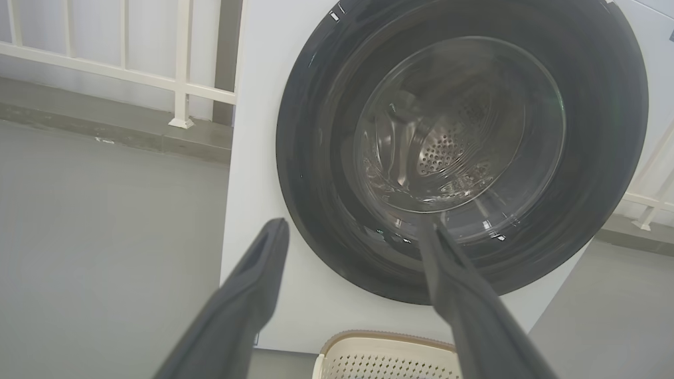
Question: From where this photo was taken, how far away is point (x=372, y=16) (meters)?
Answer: 0.348 m.

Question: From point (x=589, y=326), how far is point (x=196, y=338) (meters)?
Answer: approx 1.207 m

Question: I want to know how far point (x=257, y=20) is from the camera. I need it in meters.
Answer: 0.374 m or so.

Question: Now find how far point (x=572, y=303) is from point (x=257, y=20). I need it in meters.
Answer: Around 1.192 m.

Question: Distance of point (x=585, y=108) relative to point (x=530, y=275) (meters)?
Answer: Estimated: 0.260 m.

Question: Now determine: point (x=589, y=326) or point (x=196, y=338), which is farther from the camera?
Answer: The farther one is point (x=589, y=326).

